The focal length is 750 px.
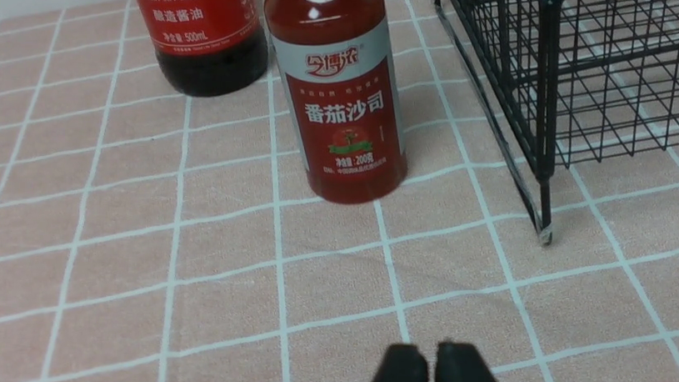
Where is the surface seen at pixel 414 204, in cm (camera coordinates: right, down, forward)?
(3.6, 0.7, 35.9)

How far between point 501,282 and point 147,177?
19.8 centimetres

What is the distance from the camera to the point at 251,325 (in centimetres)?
31.6

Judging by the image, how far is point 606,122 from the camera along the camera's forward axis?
38.4 centimetres

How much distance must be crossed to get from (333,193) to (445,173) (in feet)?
0.187

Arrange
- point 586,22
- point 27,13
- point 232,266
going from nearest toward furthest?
point 232,266
point 586,22
point 27,13

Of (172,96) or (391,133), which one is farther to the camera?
(172,96)

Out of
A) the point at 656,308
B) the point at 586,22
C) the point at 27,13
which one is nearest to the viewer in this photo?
the point at 656,308

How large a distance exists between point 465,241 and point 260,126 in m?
0.150

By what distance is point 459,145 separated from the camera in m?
0.389

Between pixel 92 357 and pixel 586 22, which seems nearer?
pixel 92 357

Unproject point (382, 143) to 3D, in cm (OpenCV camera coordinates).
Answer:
(2.0, -2.2, 34.9)

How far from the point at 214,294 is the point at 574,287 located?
154mm

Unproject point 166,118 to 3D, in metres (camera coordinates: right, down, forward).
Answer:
(-0.099, -0.042, 0.449)

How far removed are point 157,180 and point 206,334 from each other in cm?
11.6

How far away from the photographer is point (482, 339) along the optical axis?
291 mm

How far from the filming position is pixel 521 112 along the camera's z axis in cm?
33.5

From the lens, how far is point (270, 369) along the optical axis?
0.296 m

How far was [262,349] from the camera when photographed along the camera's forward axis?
30.5 centimetres

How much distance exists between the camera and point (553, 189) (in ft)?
1.152

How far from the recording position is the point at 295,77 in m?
0.324

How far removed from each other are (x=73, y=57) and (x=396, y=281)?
0.310 metres
